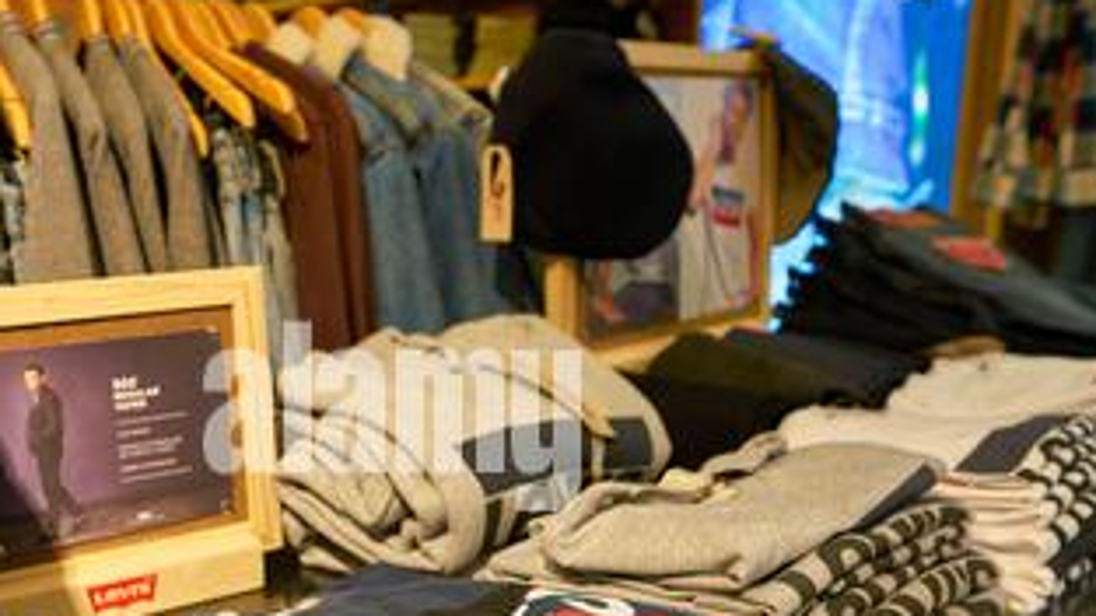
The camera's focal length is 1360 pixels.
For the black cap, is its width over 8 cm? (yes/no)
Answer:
Yes
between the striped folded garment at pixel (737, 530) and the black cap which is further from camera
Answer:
The black cap
